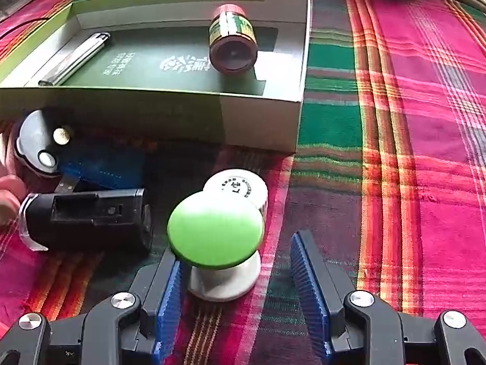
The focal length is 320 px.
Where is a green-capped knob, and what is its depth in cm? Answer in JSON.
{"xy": [215, 231], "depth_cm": 10.8}
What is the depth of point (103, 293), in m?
0.12
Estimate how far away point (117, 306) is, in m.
0.07
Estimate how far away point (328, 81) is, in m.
0.21
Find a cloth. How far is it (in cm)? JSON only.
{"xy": [440, 172], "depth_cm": 15.0}
